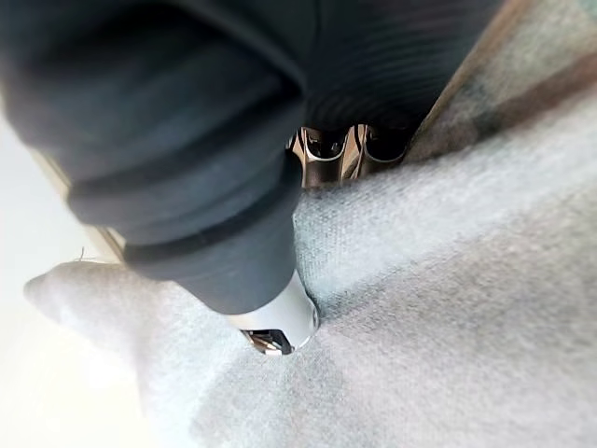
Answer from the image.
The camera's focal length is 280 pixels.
Question: the depth at the spot at column 367, row 114?
Answer: roughly 90 millimeters

Question: Checking: how far is the spot at column 562, row 299 from my camera right now?
Answer: roughly 77 millimeters

Question: What's the range from the camera to the spot at column 509, row 287?
Answer: roughly 79 millimeters

